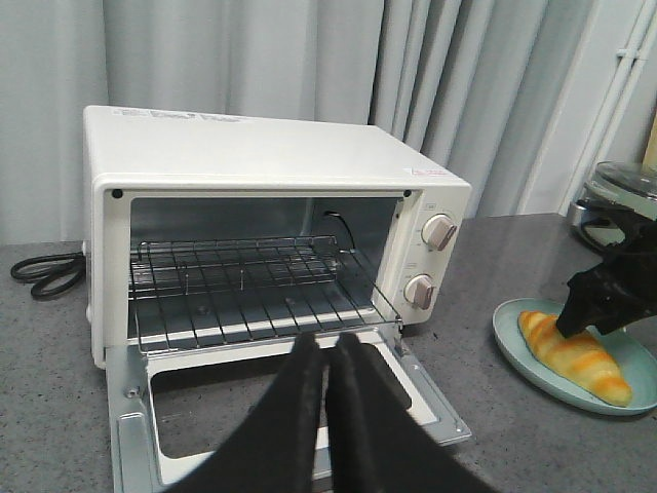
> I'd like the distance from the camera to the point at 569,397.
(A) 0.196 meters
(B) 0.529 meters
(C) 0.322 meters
B
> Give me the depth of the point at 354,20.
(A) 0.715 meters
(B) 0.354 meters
A
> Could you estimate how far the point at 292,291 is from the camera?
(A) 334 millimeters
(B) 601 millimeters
B
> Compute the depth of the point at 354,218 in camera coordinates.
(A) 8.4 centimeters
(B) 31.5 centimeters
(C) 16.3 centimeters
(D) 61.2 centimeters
D
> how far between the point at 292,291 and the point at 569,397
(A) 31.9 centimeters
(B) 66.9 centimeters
A
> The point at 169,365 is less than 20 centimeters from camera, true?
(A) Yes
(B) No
B
